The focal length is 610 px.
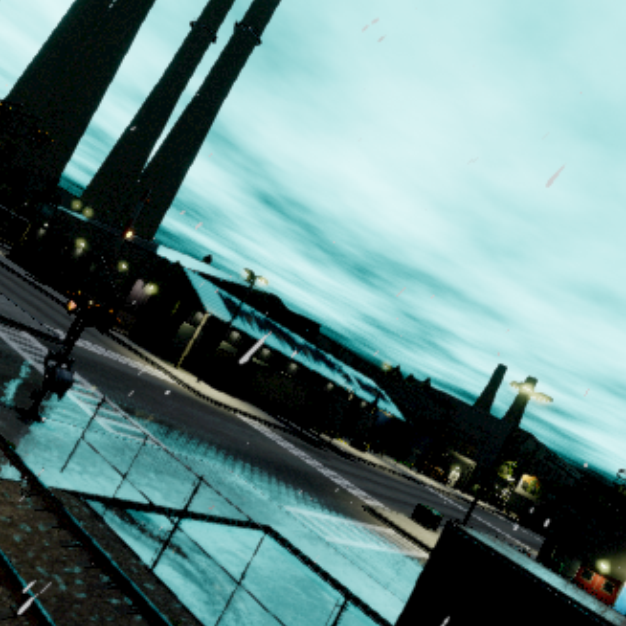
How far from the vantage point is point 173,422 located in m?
30.1

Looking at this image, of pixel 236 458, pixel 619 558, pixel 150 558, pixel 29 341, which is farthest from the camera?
pixel 619 558

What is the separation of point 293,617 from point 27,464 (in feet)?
23.7

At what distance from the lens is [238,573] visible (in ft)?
51.6

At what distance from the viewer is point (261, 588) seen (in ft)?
50.7

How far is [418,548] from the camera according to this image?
30.3 meters

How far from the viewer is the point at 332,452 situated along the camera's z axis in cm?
5367

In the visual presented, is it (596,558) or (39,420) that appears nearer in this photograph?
(39,420)

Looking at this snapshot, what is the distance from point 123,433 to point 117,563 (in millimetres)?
11707

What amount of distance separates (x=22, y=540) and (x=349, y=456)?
160 ft

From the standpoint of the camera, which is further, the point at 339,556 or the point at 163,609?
the point at 339,556

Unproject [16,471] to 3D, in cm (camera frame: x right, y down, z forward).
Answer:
(-643, 352, 1380)

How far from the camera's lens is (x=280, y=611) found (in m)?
14.6

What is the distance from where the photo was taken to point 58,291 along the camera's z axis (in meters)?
66.3

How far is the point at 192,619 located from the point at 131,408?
1792 cm

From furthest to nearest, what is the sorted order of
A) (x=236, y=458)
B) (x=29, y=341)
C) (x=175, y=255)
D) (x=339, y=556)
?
1. (x=175, y=255)
2. (x=29, y=341)
3. (x=236, y=458)
4. (x=339, y=556)

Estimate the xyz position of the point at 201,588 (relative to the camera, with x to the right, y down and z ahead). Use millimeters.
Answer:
(-2332, 5911, 13051)

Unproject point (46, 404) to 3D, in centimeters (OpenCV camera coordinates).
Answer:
(-901, 322, 2159)

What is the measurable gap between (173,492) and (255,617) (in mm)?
5360

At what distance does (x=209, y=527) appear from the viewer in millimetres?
18137

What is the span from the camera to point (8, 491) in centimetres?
1273

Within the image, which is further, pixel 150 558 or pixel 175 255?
pixel 175 255

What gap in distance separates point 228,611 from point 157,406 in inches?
797
